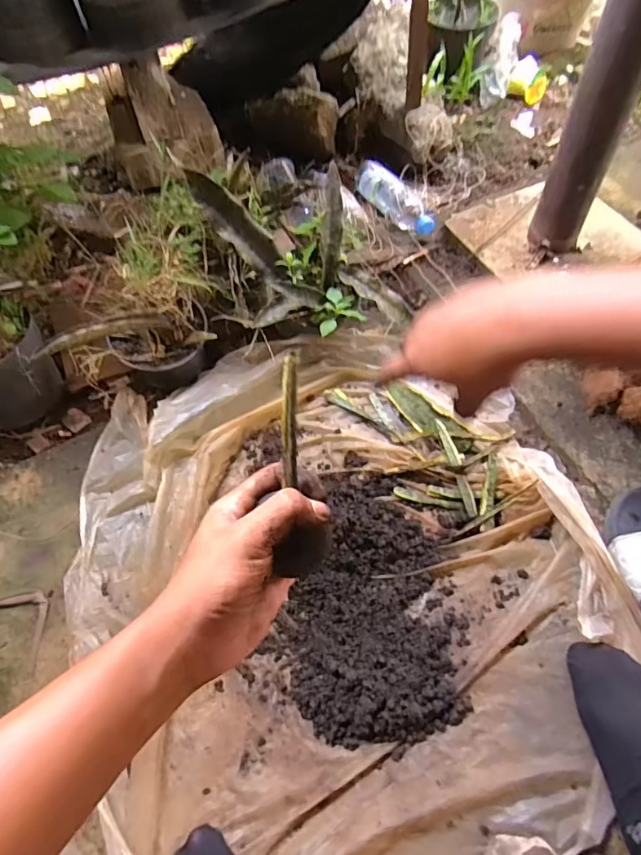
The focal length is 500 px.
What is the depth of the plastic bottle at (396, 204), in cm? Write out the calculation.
Edge pixels: (358, 169), (433, 232)
Real span ≈ 19.7 cm
Span in pixels = √((433 - 358)² + (232 - 169)²) = 98 px
Depth = focal length · real span / span in pixels = 500 · 19.7 / 98 = 100.5 cm
